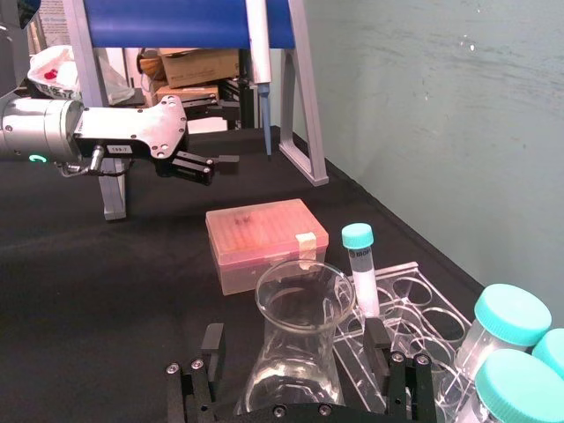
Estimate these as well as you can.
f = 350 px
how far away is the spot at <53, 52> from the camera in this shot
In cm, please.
111.3 cm

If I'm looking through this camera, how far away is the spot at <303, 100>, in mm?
520 mm

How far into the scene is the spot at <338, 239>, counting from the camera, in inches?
17.4 in

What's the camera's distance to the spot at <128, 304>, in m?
0.340 m

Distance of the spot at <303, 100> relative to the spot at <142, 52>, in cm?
183.4 cm

